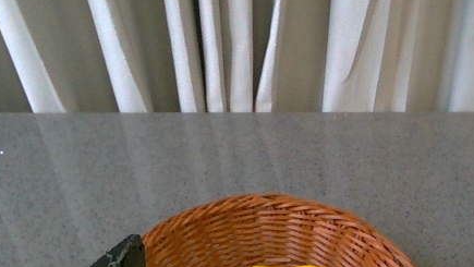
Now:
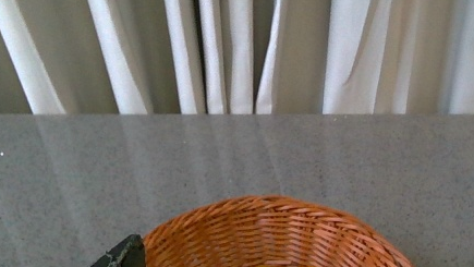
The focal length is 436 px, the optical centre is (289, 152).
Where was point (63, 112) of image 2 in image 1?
[63, 111]
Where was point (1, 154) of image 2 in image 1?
[1, 152]
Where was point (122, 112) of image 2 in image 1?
[122, 111]
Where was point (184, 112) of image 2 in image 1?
[184, 111]
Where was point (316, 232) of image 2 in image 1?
[316, 230]
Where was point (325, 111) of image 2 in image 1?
[324, 109]
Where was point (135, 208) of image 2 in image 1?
[135, 206]
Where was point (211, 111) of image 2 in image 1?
[211, 109]
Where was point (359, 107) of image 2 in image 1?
[358, 105]
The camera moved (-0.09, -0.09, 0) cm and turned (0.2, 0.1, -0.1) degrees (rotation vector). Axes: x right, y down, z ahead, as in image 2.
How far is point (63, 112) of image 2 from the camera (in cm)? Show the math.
Same point in image 1: (63, 111)
Lens distortion: small
Corrected for the turn = (63, 111) rotated by (-0.2, -0.1, 0.1) degrees = (62, 112)
Shift in x = 62 - 63 = -1 px, too small to triangulate
Depth by eye: about 67.9 cm
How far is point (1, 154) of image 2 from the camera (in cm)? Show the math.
Same point in image 1: (1, 152)
Lens distortion: small
Corrected for the turn = (1, 152) rotated by (-0.2, -0.1, 0.1) degrees = (0, 153)
Shift in x = 0 - 1 = -1 px, too small to triangulate
Depth by eye: about 57.9 cm
